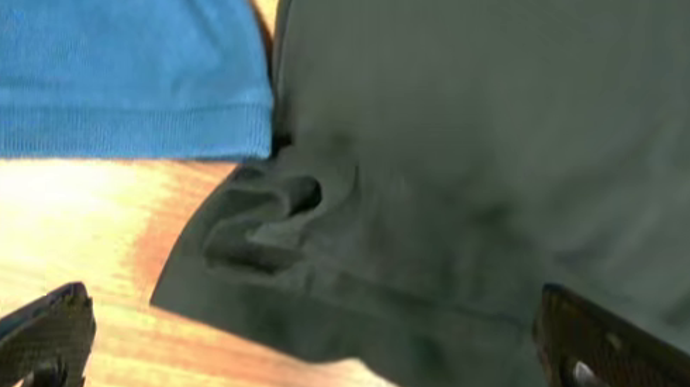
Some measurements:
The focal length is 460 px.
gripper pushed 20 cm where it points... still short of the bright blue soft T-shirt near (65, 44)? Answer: No
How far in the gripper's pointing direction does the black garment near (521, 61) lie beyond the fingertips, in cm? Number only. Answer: 13.6
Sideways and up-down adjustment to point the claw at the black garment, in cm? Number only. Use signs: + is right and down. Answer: [+9.5, -1.4]
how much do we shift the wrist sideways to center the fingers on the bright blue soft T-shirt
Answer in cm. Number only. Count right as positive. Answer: -9.2
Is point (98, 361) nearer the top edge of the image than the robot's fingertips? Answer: No
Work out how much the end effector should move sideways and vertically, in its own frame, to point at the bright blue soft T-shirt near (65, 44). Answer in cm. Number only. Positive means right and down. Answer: [-9.2, -3.2]
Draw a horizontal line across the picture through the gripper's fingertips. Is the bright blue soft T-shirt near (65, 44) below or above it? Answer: Above
